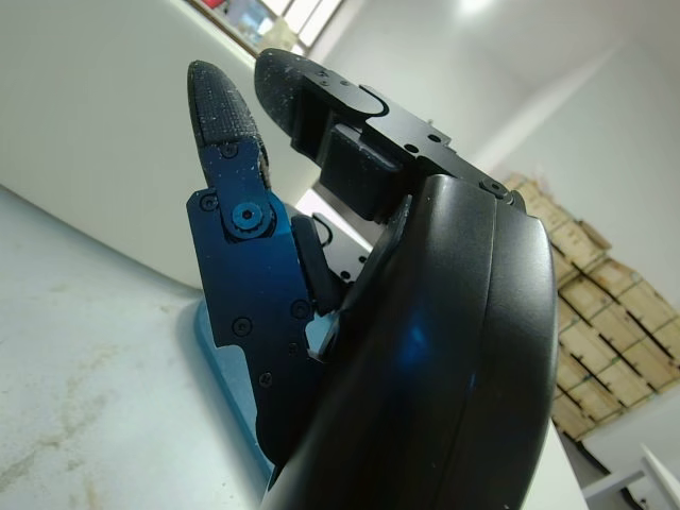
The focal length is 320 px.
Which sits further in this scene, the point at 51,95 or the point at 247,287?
the point at 51,95

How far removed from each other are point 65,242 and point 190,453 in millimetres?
170

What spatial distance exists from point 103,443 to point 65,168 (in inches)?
7.05

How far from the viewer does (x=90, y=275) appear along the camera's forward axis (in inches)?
8.71

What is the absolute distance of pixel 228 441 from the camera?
0.652 feet

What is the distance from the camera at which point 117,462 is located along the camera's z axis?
0.518 ft

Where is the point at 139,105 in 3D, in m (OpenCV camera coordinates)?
(-0.122, -0.093, 0.205)

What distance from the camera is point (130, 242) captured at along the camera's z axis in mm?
249

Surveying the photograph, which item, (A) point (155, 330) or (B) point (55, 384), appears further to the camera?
(A) point (155, 330)

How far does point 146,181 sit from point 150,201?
0.015 m

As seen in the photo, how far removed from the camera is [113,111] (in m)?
0.205

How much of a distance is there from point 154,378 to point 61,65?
200 millimetres

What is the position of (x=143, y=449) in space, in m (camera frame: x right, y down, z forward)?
(-0.098, 0.106, 0.167)

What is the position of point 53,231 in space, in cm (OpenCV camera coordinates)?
(-19.9, -1.3, 22.8)

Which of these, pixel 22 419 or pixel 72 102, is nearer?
pixel 22 419

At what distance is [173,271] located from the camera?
0.265m

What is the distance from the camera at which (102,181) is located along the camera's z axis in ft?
0.741

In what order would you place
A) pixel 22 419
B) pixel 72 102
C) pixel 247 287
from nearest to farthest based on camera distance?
pixel 247 287
pixel 22 419
pixel 72 102

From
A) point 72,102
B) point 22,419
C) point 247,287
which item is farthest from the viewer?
point 72,102

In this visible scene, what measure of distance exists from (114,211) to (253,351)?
0.227m

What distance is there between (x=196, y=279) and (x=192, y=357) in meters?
0.071

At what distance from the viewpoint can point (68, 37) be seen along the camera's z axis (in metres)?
0.181

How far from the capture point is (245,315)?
0.070 meters
